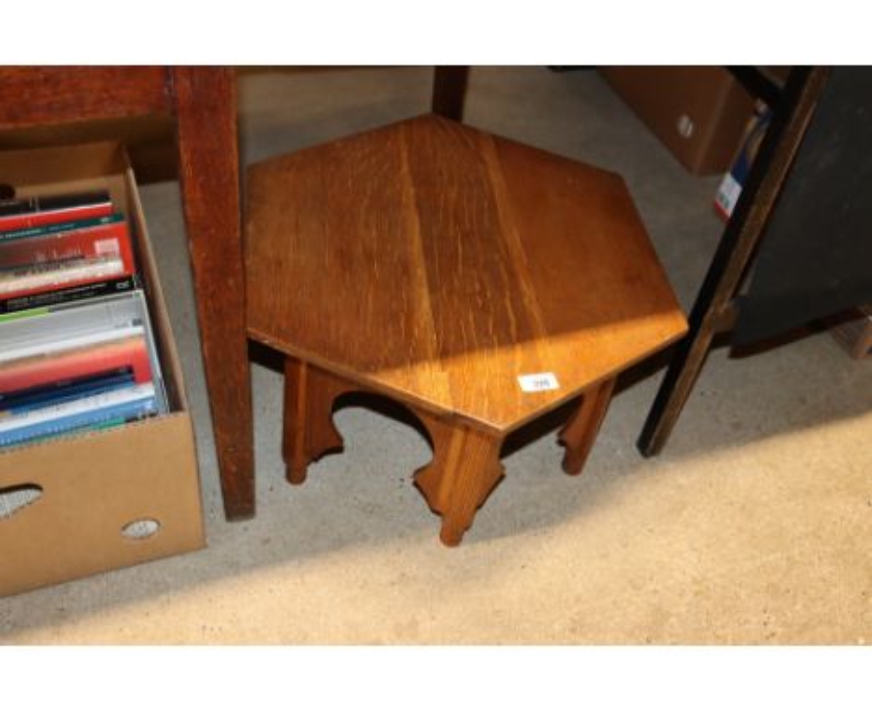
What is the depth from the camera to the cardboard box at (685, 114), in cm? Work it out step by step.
Opposite edges: (615, 65), (715, 174)
Actual span parallel to the image plane ≈ 31.2 cm
Apparent span = √((715 − 615)² + (174 − 65)²) = 148 px
Focal length ≈ 900 px
Depth = focal length × actual span ÷ apparent span = 900 × 31.2 ÷ 148 = 189.7 cm
